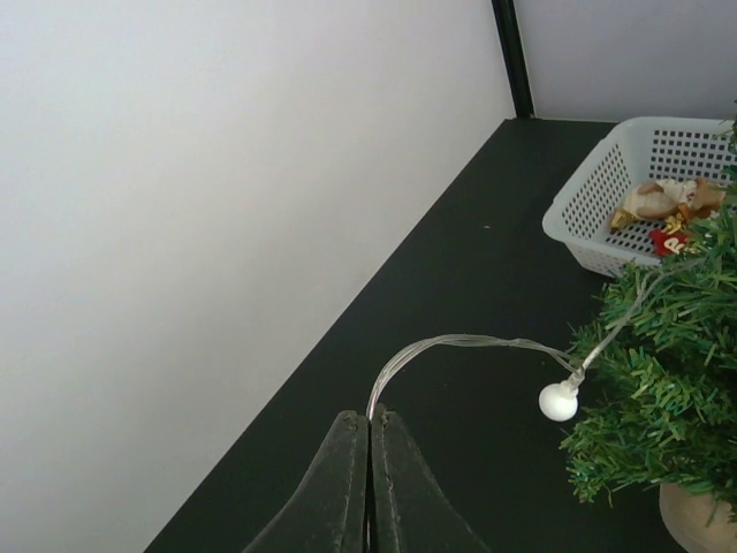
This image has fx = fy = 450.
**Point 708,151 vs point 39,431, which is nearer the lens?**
Point 39,431

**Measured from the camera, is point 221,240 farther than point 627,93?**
Nope

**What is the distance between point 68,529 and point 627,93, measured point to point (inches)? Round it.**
46 in

